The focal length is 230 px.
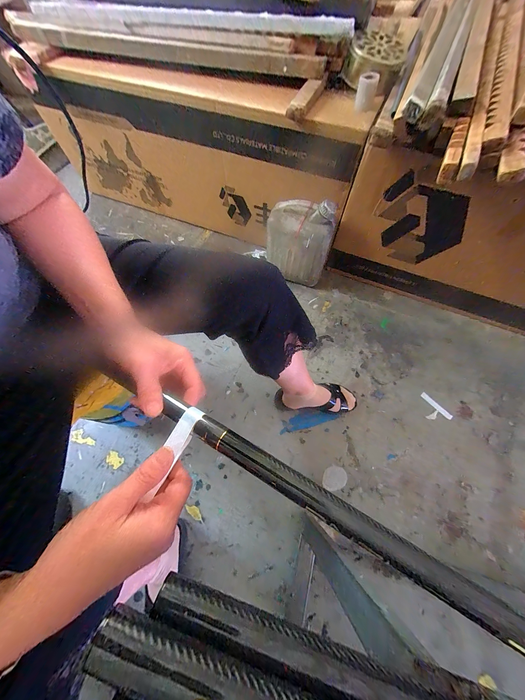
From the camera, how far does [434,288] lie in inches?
31.31

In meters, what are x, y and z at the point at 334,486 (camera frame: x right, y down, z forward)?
(0.192, 0.363, 0.615)

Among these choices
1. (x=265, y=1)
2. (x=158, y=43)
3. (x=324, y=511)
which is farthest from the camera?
(x=158, y=43)

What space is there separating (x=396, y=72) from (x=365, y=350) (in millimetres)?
740

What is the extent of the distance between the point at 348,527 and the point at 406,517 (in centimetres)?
60.3

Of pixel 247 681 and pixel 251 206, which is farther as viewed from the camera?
pixel 251 206

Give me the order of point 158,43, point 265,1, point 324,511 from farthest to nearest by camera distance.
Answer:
point 158,43 → point 265,1 → point 324,511

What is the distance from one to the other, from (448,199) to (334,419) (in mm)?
643

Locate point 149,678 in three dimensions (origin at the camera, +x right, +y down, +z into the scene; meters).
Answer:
(-0.051, 0.149, 0.105)

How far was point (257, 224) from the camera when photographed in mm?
880

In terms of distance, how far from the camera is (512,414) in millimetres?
670

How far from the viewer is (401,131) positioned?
48.3 centimetres

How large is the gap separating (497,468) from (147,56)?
1523 mm

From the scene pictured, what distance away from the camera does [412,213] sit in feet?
2.125

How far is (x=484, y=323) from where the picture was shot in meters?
0.791

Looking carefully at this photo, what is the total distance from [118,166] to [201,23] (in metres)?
0.518

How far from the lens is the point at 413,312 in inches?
34.05

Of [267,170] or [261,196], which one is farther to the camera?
[261,196]

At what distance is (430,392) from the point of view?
70.8 centimetres

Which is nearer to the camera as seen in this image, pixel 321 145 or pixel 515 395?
pixel 321 145

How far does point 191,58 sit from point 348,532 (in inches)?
42.33

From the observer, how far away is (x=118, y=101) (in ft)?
2.407

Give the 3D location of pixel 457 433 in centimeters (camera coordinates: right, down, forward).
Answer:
(55.7, 24.0, 66.0)
